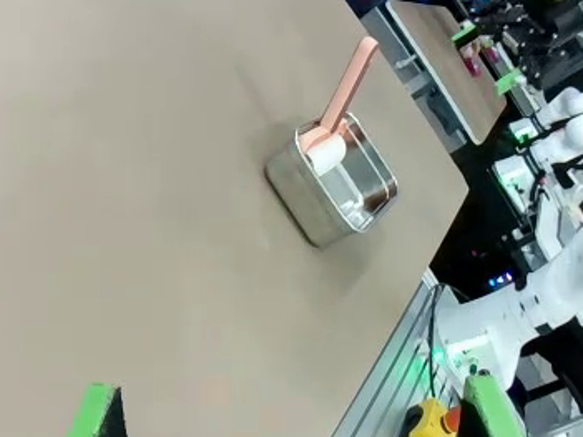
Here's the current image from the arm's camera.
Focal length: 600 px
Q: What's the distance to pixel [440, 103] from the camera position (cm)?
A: 203.4 centimetres.
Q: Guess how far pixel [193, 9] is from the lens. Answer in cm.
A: 68.5 centimetres.
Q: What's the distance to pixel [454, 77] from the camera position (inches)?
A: 87.3 inches.
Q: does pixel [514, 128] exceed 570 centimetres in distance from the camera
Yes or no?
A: No.
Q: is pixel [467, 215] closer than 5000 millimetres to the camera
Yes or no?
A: Yes.
